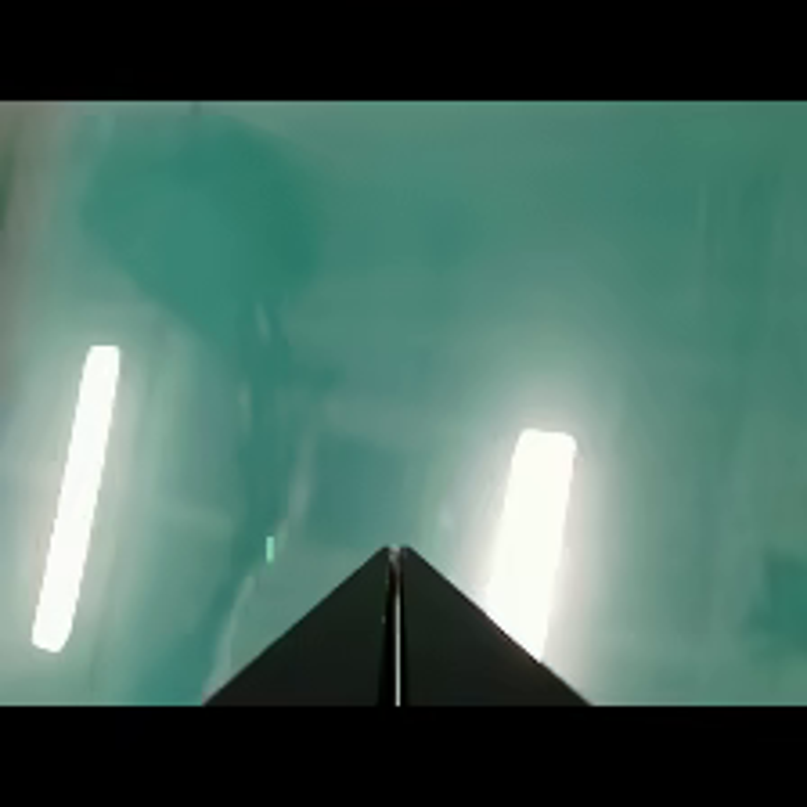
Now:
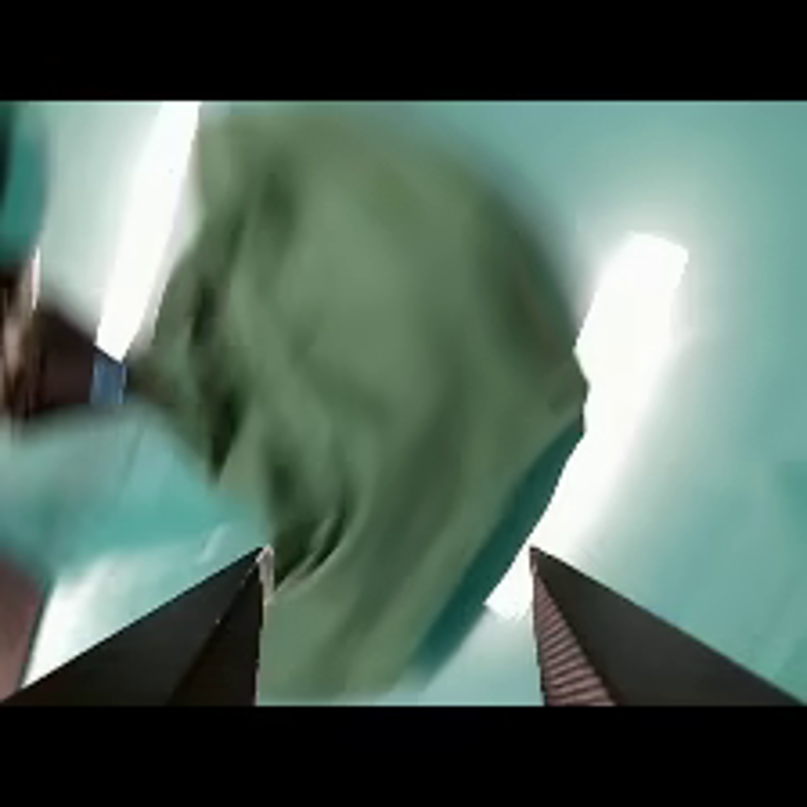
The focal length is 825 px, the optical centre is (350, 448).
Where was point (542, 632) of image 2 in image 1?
on the gripper
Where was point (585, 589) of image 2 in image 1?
on the gripper
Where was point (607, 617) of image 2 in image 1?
on the gripper
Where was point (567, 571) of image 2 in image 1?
on the gripper
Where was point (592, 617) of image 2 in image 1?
on the gripper
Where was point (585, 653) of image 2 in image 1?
on the gripper
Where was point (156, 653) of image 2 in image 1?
on the gripper
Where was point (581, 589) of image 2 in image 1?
on the gripper
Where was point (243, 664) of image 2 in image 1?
on the gripper
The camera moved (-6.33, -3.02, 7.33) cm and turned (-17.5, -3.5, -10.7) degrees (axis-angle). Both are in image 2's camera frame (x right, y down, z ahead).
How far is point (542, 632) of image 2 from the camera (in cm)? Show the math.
Match in image 1: it moves with the camera, so can't triangulate
Estimated depth ≈ 15.8 cm
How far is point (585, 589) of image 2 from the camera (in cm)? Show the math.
Match in image 1: it moves with the camera, so can't triangulate
Estimated depth ≈ 14.2 cm
